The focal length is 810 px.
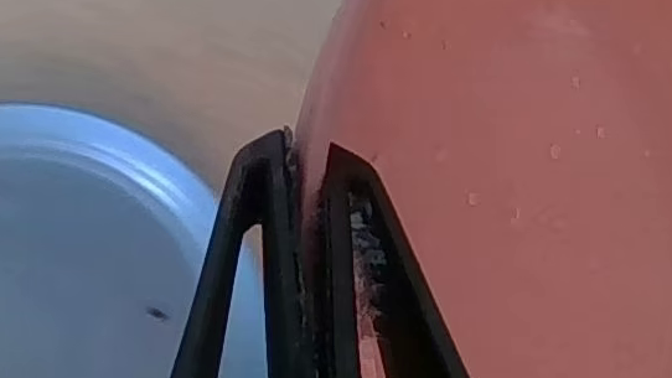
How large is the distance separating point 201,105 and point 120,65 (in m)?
0.039

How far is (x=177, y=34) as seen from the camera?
34.5 cm

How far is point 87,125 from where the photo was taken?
1.043 ft

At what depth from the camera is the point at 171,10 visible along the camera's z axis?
345 mm

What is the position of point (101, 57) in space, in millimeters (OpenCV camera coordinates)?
(-100, -56, 332)

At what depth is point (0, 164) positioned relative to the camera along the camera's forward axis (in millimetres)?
311

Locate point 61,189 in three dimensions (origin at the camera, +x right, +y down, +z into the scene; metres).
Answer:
(-0.113, 0.000, 0.319)

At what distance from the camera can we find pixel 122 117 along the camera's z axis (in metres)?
0.333

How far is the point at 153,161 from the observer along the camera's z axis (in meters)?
0.324

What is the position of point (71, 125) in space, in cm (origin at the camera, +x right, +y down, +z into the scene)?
(-10.7, -2.6, 31.5)

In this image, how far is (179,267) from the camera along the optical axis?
33.5 cm

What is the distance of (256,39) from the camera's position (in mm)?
358

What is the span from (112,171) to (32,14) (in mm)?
74

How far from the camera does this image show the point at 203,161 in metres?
0.343
